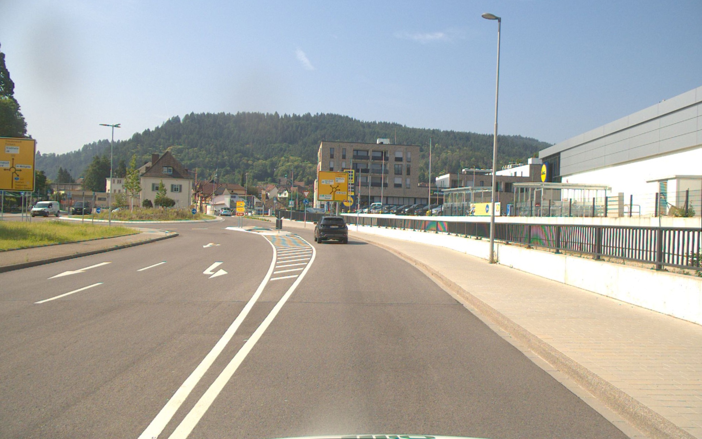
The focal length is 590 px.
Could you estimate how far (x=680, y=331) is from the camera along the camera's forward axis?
25.5ft

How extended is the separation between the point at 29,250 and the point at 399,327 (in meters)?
18.1

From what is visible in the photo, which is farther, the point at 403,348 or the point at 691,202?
the point at 691,202

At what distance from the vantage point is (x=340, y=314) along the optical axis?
9503 millimetres

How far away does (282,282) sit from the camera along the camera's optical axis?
13935mm

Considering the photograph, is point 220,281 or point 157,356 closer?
point 157,356

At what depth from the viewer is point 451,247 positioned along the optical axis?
30060 mm

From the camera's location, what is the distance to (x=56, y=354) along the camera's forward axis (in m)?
6.48

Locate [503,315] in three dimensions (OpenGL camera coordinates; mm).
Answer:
(2246, -1442, -9017)

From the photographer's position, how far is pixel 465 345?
7326 mm

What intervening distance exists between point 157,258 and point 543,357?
17.3 meters

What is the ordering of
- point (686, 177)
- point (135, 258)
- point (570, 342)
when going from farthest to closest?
point (686, 177) → point (135, 258) → point (570, 342)

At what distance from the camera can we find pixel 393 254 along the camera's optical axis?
85.9 feet

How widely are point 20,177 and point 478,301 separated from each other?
136 ft

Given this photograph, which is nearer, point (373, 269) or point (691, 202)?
point (373, 269)

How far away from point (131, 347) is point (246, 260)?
45.2 feet

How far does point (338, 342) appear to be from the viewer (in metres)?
7.42

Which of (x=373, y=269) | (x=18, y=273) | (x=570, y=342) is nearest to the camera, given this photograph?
(x=570, y=342)

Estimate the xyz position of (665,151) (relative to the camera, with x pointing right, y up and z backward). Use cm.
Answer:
(1854, 369, -3539)

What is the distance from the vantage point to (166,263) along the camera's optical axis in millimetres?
18720

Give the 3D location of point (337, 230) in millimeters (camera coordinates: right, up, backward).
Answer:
(-1151, -840, -35384)

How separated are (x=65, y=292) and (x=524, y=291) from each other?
917 cm

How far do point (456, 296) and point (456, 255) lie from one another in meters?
12.9
